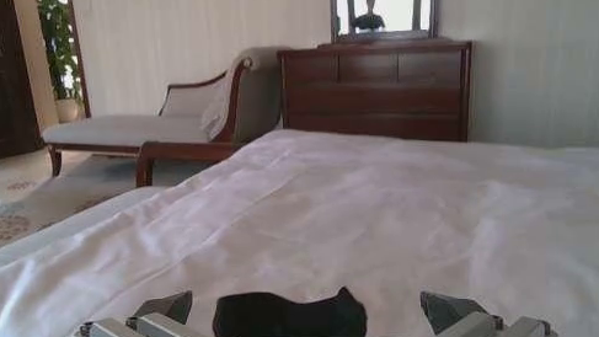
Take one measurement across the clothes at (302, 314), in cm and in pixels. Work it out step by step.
Real size ≈ 13.2 cm
Edges: (214, 316), (366, 314)
Size in pixels = sqrt((366 - 214)^2 + (316 - 314)^2) = 152 px
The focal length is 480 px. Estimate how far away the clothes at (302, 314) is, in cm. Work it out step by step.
Depth = focal length * real size / size in pixels = 480 * 13.2 / 152 = 41.7 cm
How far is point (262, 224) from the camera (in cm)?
80.2
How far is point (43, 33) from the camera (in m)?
4.92
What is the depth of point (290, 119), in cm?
312.7
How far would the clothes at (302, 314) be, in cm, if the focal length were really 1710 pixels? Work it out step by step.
Depth = focal length * real size / size in pixels = 1710 * 13.2 / 152 = 148.5 cm
